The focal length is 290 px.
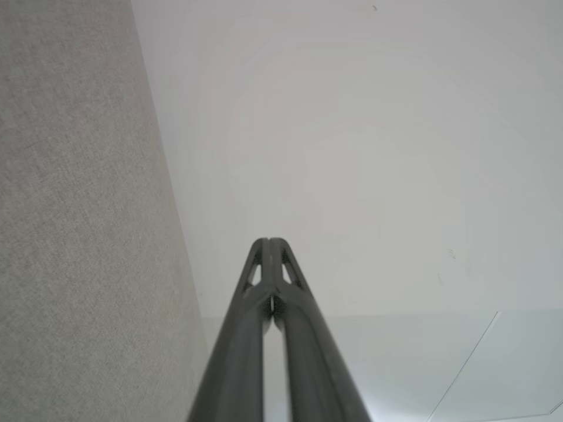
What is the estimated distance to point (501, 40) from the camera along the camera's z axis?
0.373 m

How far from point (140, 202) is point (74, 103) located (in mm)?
118

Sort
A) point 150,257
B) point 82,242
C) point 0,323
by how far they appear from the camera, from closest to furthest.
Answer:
point 0,323, point 82,242, point 150,257

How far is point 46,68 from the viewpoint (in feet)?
0.561

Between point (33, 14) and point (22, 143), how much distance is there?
3.22 inches

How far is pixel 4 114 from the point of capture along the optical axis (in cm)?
14.4

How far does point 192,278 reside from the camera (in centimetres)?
47.5

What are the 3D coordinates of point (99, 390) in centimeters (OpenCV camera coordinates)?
(-14.5, 14.4, 22.6)

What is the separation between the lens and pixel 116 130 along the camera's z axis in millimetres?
249

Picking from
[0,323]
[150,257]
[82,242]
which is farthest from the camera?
[150,257]

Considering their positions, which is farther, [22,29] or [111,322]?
[111,322]

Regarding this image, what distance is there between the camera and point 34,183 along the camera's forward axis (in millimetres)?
164

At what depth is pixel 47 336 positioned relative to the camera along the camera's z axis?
17.5 centimetres

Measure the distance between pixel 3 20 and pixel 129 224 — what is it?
174mm

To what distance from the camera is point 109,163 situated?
0.239m

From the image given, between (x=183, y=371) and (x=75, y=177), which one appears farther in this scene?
(x=183, y=371)

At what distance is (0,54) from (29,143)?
0.158ft

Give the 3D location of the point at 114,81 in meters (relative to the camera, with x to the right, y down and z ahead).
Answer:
(-0.150, -0.117, 0.247)

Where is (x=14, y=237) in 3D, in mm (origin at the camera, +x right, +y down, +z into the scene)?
(-149, 15, 152)

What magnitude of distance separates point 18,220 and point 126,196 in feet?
0.371

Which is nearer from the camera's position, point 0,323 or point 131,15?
point 0,323

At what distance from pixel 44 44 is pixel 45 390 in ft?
0.724

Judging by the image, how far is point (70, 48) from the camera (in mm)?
191
